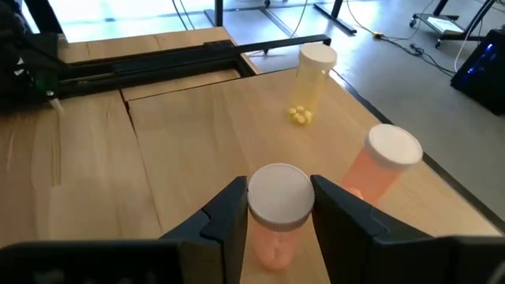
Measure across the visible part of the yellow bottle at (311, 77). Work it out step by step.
Real span ≈ 6.5 cm
Edge pixels: (298, 125), (321, 43)
Apparent span = √((321 - 298)² + (125 - 43)²) = 85 px
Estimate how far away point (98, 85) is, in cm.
42.3
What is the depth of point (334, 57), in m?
0.176
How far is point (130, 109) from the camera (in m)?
0.206
